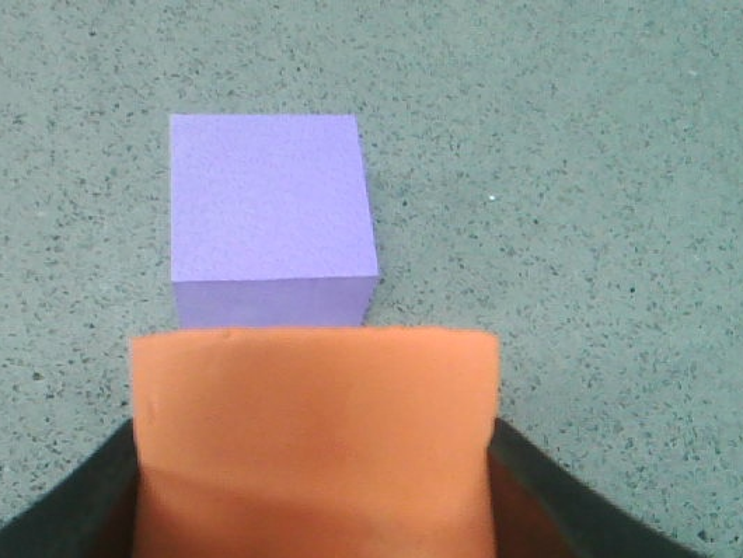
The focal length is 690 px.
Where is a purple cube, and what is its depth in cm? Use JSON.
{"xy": [272, 211], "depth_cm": 20.7}
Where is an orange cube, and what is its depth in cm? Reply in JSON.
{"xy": [313, 478], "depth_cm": 9.8}
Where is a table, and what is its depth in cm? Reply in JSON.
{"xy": [593, 168], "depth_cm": 30.5}
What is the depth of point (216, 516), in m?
0.098
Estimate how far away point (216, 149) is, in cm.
21.6
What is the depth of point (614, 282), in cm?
27.9
